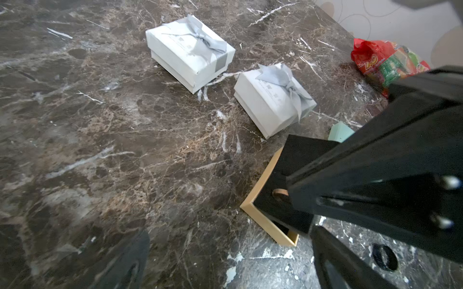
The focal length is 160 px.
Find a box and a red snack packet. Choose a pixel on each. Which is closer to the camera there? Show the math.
Box: pixel (193, 62), depth ≈ 17.3 cm
Red snack packet: pixel (386, 61), depth ≈ 32.6 cm
Compare the depths: 17.3 < 32.6
Closer to the camera: box
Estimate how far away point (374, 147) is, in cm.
7.8
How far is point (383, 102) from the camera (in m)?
0.34
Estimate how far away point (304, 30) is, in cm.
38.8
